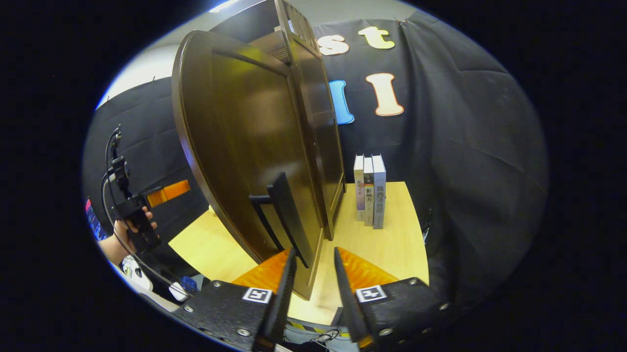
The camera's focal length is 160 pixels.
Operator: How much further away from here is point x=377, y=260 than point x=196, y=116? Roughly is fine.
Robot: 282 millimetres more distance.
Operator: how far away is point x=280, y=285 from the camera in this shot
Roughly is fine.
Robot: It's about 75 millimetres away.
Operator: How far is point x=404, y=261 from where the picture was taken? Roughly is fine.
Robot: Approximately 318 millimetres.
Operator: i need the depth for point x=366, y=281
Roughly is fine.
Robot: About 76 millimetres.
